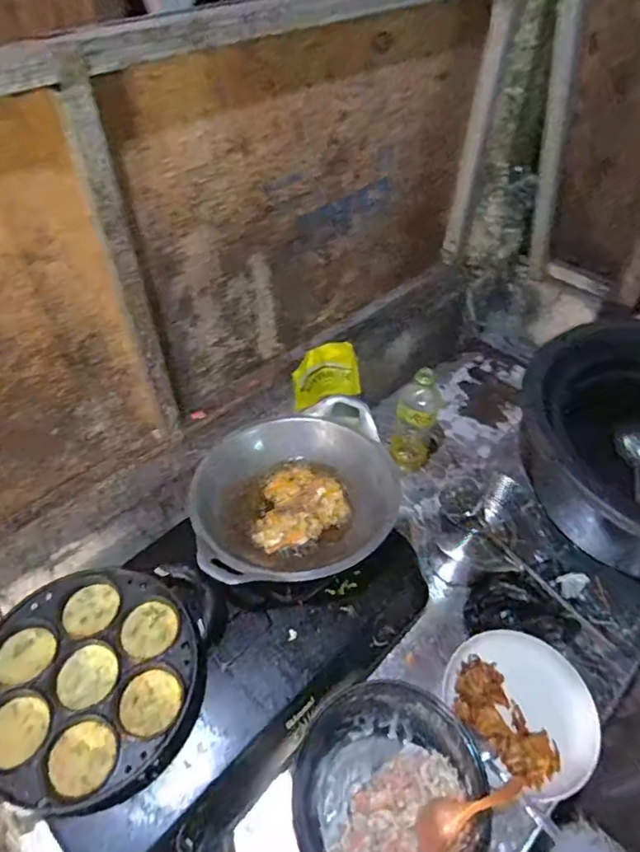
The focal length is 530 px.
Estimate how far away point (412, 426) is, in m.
0.99
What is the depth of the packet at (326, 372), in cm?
105.7
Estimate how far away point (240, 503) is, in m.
0.76
